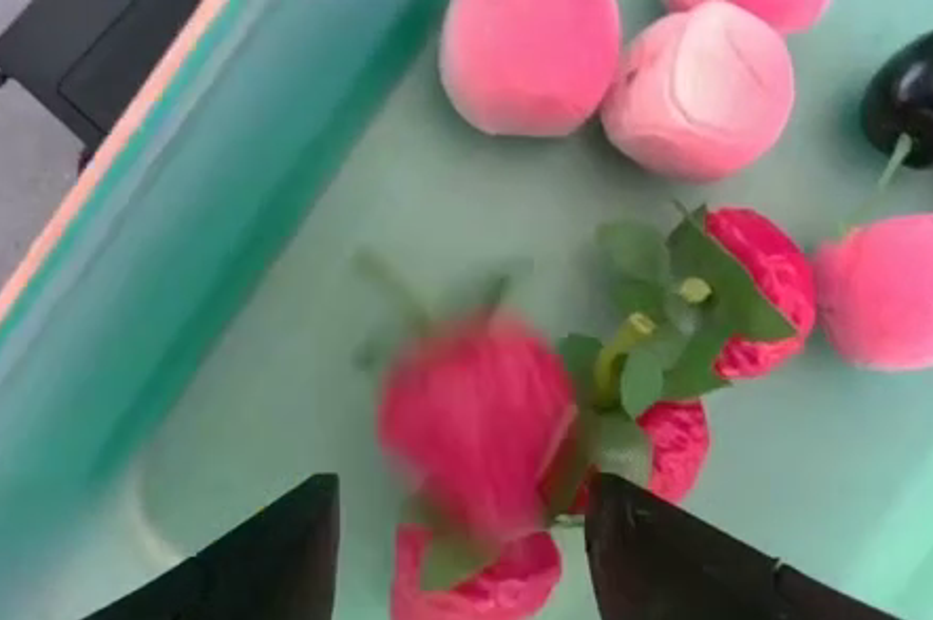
How close are the fingertips to the red strawberry at pixel 475,422, distance-wise? Close to 1.4 cm.
